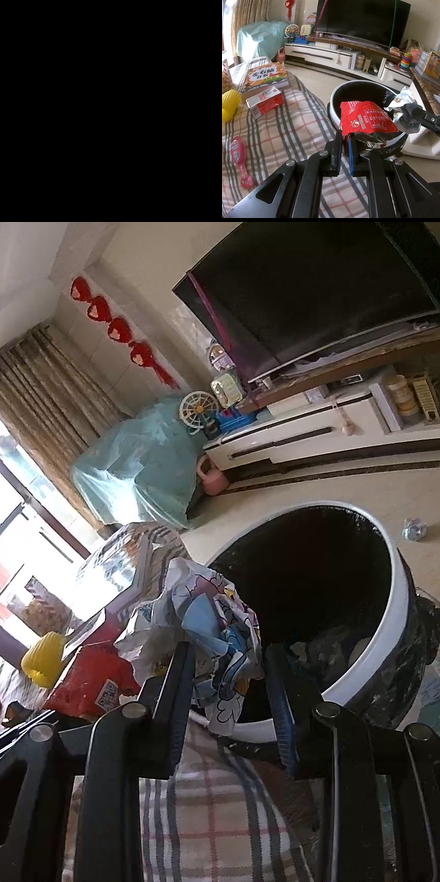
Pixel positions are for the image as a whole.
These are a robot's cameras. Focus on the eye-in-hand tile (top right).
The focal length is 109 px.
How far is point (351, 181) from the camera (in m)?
0.137
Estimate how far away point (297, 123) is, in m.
0.192
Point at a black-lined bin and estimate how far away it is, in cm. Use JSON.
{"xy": [363, 94], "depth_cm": 32.9}
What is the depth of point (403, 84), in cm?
115.2
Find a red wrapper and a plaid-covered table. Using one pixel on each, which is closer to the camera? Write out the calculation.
Red wrapper: pixel (366, 119), depth ≈ 10.6 cm
Plaid-covered table: pixel (282, 130), depth ≈ 17.8 cm
Comparison: 10.6 < 17.8
Closer to the camera: red wrapper
